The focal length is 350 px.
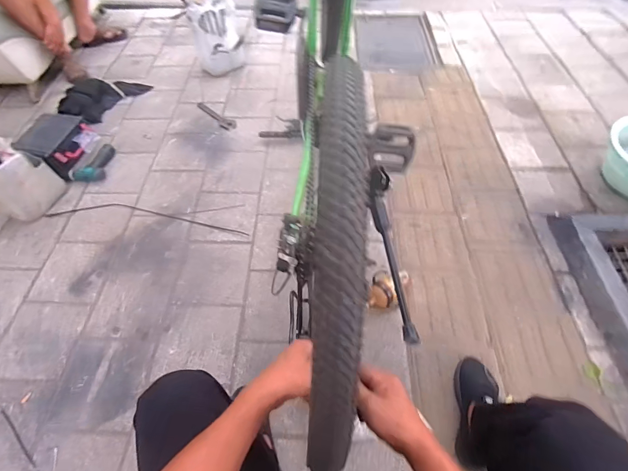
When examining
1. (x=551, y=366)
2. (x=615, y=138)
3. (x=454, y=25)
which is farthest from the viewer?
(x=454, y=25)

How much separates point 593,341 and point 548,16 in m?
1.95

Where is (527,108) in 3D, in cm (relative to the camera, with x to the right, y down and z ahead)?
(100.2, -59.4, 170.1)

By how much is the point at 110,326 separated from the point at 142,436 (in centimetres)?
70.9

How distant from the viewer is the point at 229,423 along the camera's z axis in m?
0.42

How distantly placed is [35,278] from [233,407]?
3.627 feet

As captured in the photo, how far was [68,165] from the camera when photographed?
1.38 metres

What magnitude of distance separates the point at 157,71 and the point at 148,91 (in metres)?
0.11

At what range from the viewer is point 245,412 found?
1.426ft

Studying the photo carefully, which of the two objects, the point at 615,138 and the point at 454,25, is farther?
the point at 454,25

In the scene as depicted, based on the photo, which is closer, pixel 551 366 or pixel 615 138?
pixel 551 366

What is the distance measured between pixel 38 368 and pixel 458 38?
2492mm

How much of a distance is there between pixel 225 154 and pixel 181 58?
884mm

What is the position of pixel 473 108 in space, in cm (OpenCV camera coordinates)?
(74.1, -58.8, 167.3)

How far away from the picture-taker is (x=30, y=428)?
86.7cm

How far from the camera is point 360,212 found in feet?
1.04

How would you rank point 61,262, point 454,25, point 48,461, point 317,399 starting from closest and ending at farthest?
point 317,399 < point 48,461 < point 61,262 < point 454,25

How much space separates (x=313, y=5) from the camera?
1150mm

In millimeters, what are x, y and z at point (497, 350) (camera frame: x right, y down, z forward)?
(533, 338, 1021)

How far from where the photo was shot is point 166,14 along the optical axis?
92.82 inches

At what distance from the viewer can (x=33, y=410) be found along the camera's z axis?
0.89 m

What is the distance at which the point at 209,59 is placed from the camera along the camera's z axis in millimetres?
1813

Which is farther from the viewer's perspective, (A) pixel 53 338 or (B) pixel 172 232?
(B) pixel 172 232
